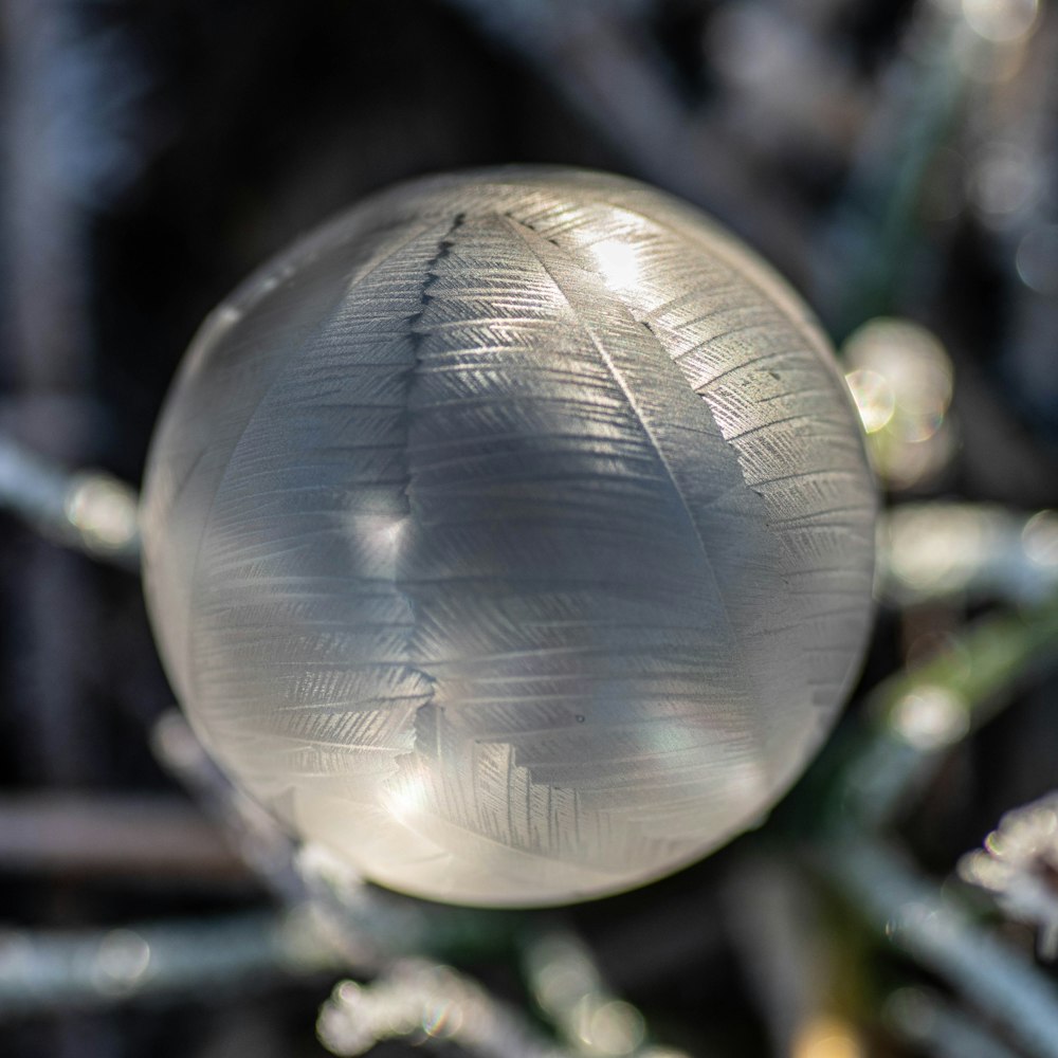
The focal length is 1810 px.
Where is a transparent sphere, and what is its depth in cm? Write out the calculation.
Location: (513, 534)
Opposite edges: (503, 169), (524, 899)
Size in pixels = √((524 - 503)² + (899 - 169)²) = 730 px
True size ≈ 3.5 cm
Distance from the camera = focal length × true size / size in pixels = 1810 × 3.5 / 730 = 8.7 cm
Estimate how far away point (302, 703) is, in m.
0.087
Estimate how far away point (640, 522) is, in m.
0.083
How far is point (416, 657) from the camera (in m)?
0.084
